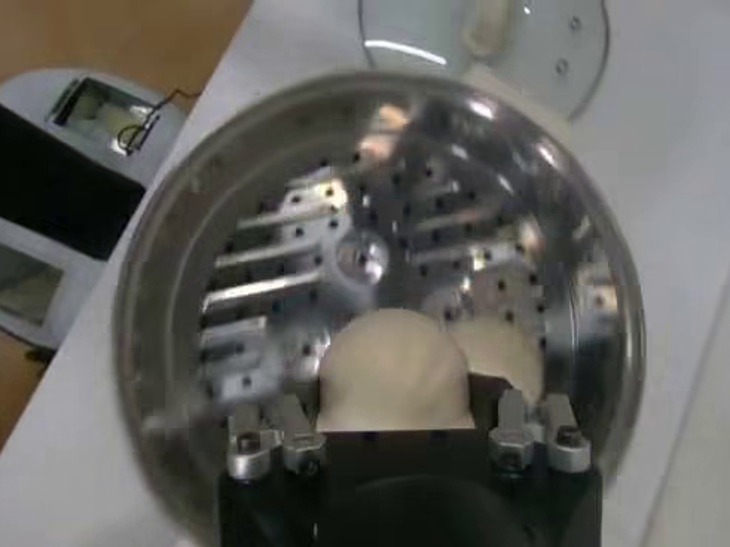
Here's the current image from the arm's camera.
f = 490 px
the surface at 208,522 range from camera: 10.3 inches.
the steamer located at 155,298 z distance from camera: 11.8 inches.
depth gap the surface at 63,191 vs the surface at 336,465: 28.7 inches.
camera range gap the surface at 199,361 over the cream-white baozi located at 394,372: 4.0 inches.
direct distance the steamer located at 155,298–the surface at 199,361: 2.2 inches.
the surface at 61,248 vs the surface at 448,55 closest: The surface at 448,55.
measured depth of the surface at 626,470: 18.8 inches.
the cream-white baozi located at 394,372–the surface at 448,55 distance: 16.9 inches.
